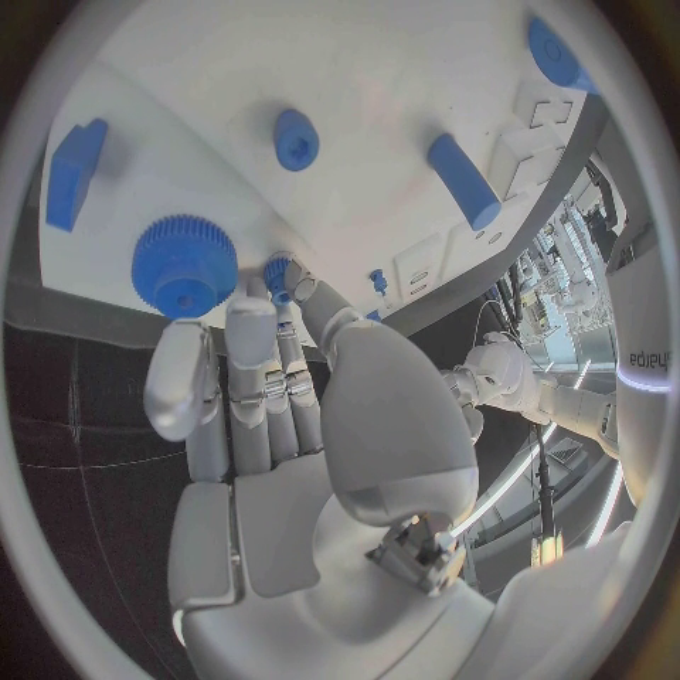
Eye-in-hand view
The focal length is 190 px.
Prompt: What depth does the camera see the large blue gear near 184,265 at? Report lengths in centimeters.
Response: Close to 7 centimetres.

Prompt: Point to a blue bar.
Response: 465,183

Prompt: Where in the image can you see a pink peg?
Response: I can't see the pink peg here.

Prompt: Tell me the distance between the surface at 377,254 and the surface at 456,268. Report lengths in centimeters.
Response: Roughly 17 centimetres in a straight line.

